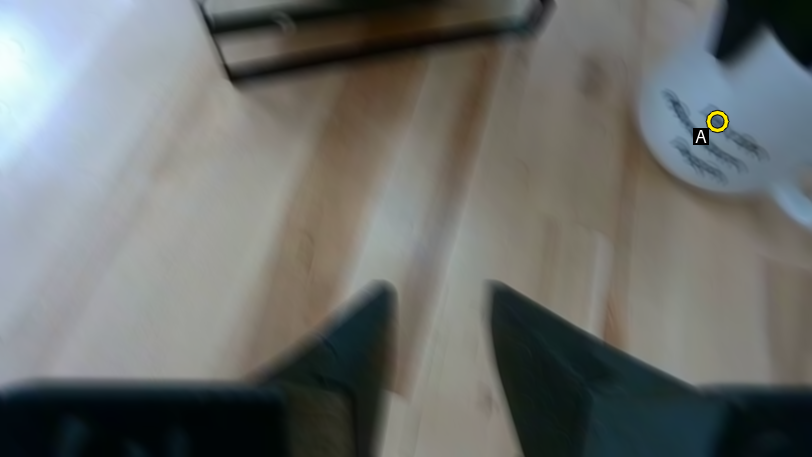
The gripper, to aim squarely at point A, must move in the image up.
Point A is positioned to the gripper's right.
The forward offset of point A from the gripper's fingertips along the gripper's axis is 11.5 cm.
